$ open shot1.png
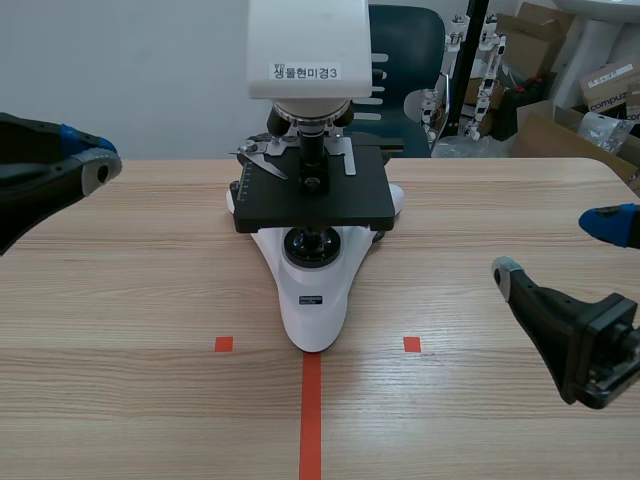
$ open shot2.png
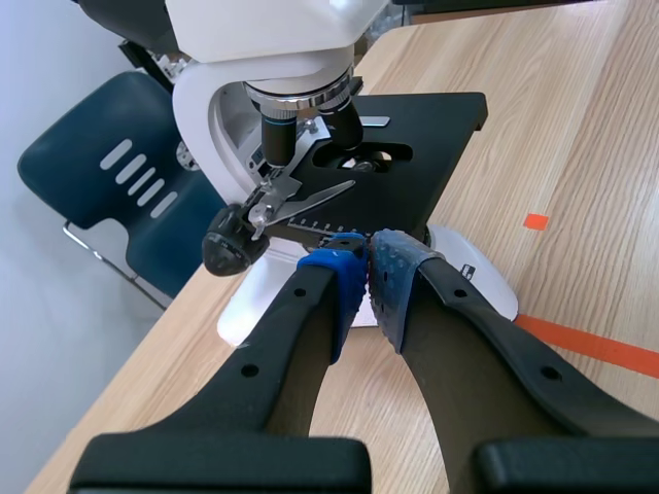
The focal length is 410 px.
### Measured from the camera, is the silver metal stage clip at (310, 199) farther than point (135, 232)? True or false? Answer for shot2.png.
False

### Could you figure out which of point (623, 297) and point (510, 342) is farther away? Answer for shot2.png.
point (623, 297)

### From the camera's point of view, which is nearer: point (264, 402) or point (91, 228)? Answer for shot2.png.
point (264, 402)

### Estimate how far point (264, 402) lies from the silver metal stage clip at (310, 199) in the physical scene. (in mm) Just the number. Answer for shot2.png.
215

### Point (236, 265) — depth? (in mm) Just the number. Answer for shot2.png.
349

